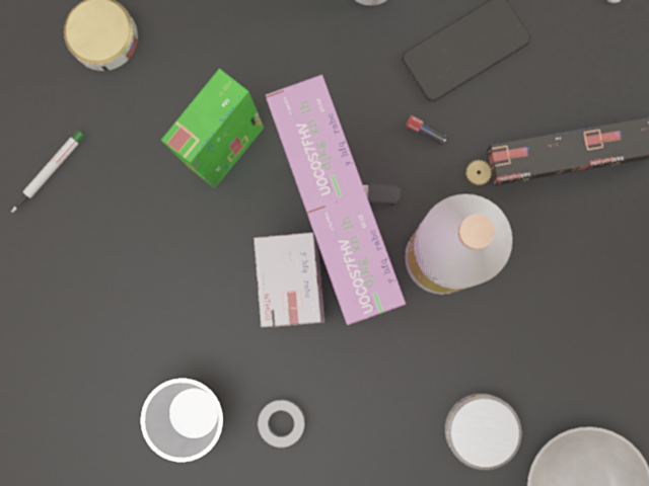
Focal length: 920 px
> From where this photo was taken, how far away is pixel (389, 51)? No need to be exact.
Pixel (389, 51) sits about 114 cm away.
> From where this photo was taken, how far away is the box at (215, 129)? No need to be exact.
The box at (215, 129) sits about 96 cm away.
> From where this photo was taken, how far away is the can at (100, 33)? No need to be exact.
The can at (100, 33) sits about 112 cm away.
